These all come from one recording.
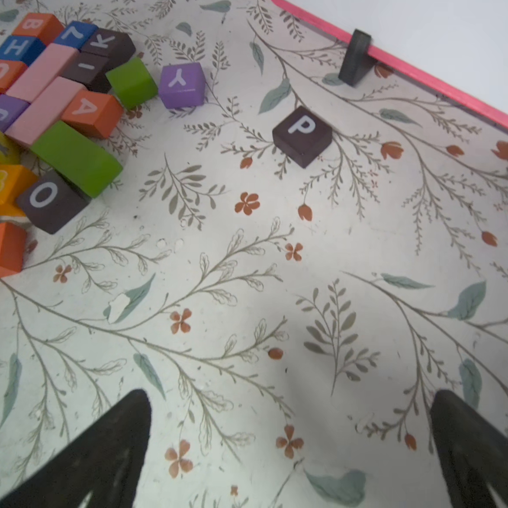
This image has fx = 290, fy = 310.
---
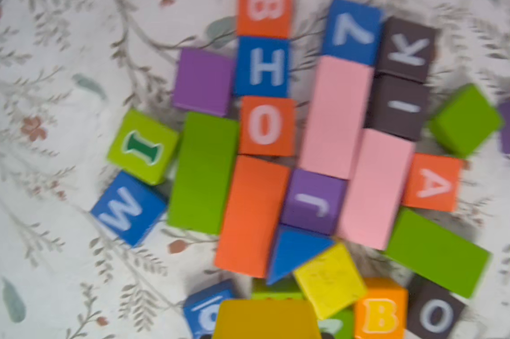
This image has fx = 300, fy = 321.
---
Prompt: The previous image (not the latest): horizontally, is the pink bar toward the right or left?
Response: left

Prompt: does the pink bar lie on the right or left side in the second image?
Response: right

